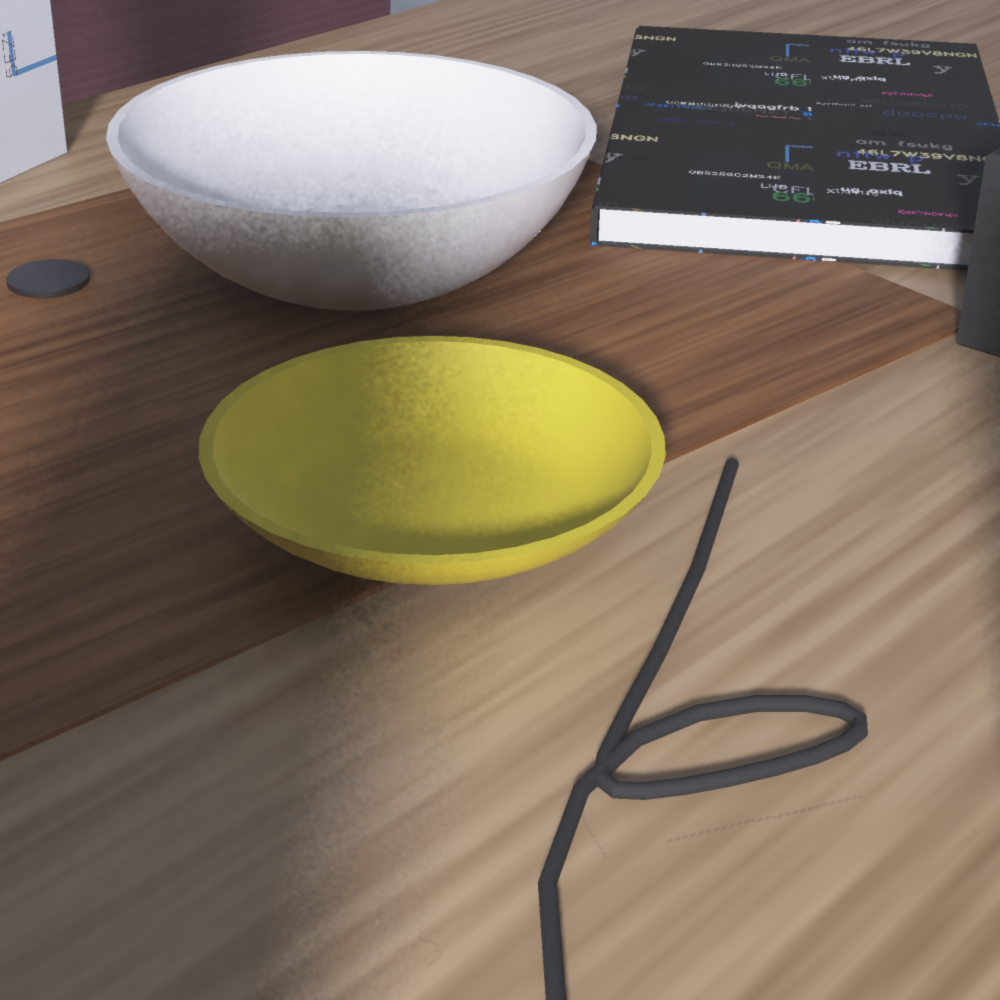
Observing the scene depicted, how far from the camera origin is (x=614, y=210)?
538mm

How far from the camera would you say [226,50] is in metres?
1.09

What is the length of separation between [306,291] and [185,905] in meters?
0.21

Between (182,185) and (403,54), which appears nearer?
(182,185)

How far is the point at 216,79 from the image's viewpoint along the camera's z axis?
0.54 meters

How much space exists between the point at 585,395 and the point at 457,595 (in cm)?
6.7

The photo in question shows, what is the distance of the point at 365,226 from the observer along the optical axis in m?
0.45

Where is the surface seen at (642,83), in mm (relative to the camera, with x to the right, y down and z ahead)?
(49, -145, 633)

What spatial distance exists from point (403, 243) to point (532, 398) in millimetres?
57

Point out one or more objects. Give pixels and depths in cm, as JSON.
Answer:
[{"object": "coin", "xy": [48, 278], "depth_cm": 51.1}]

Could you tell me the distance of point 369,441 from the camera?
0.43m

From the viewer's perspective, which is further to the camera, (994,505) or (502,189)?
(502,189)

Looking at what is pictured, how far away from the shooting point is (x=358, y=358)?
435mm

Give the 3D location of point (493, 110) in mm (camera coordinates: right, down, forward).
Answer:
(-2, -117, 550)

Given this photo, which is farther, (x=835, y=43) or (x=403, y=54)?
(x=835, y=43)

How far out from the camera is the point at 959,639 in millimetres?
373

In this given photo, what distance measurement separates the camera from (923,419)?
45.4 cm

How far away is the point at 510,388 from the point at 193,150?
15.7 cm
